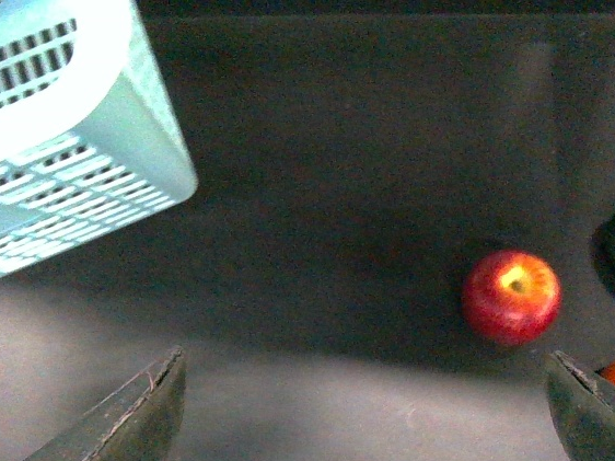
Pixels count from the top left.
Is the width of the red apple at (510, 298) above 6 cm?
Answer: Yep.
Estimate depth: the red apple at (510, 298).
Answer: ~36.8 cm.
